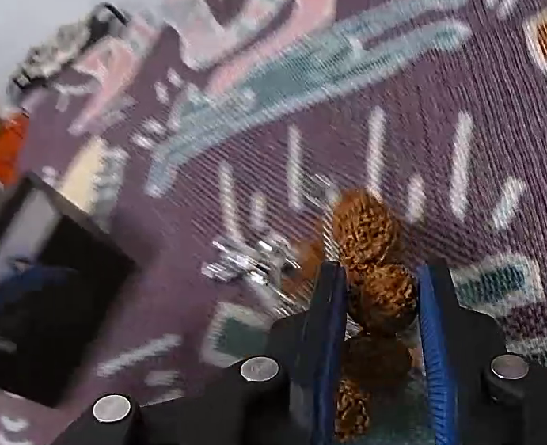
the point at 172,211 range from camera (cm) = 30
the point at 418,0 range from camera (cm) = 27
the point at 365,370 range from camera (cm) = 13
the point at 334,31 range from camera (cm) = 30
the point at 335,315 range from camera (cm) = 10
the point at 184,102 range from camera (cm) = 36
